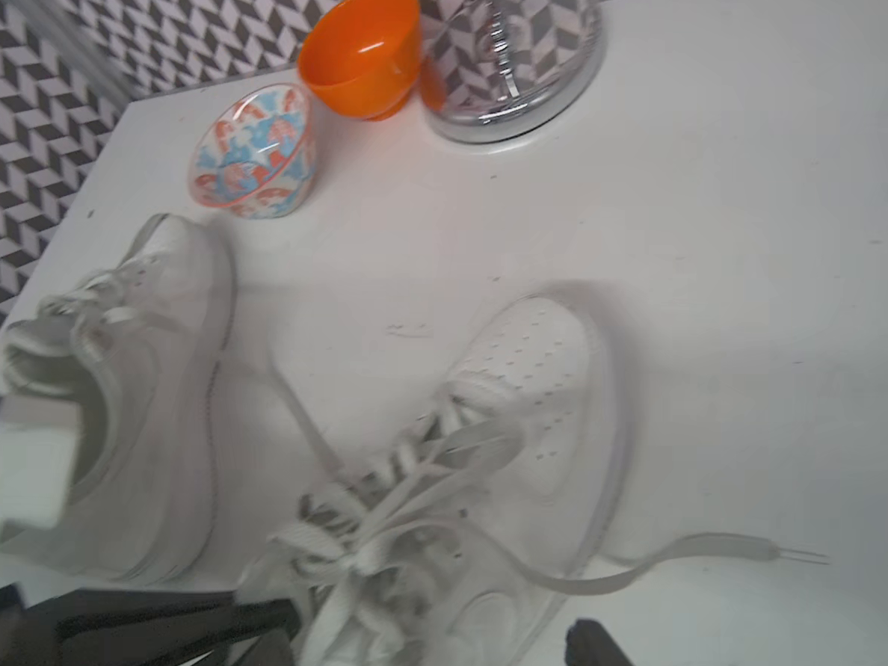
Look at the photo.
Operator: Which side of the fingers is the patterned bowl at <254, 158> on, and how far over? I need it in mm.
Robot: left 124 mm
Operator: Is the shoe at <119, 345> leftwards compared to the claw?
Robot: yes
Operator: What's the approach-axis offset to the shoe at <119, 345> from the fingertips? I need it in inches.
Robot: 8.4 in
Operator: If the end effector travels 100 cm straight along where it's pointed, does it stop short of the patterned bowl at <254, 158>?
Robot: no
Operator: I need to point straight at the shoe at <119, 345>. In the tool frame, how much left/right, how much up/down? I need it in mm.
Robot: left 166 mm / down 42 mm
